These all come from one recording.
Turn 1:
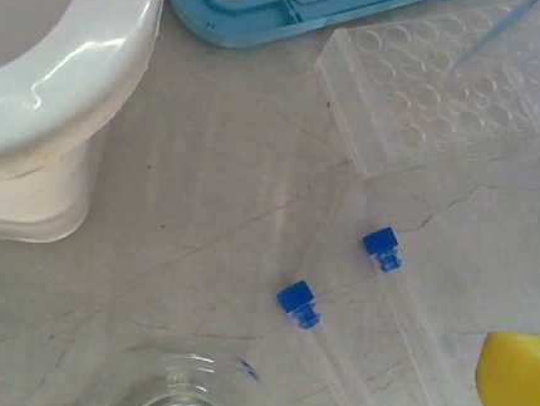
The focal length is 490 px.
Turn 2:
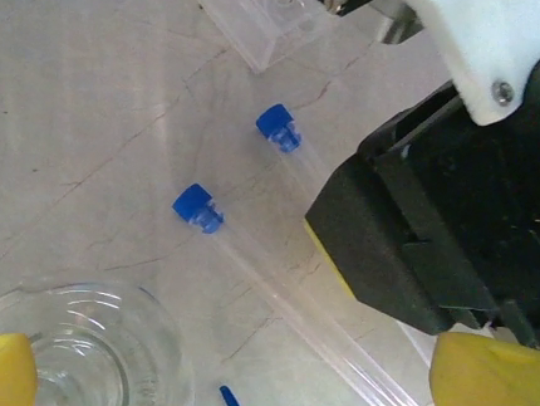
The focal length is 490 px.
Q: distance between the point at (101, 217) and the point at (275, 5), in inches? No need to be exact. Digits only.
5
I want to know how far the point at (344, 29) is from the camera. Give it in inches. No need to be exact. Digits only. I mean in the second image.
10
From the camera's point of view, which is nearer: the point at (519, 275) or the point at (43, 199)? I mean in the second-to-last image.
point at (43, 199)
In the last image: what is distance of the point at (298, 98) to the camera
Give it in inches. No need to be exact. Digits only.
10
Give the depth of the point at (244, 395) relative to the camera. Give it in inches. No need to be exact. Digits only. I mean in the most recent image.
8
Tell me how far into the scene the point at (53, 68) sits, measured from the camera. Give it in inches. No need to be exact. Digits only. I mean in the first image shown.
3
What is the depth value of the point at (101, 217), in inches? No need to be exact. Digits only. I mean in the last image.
8
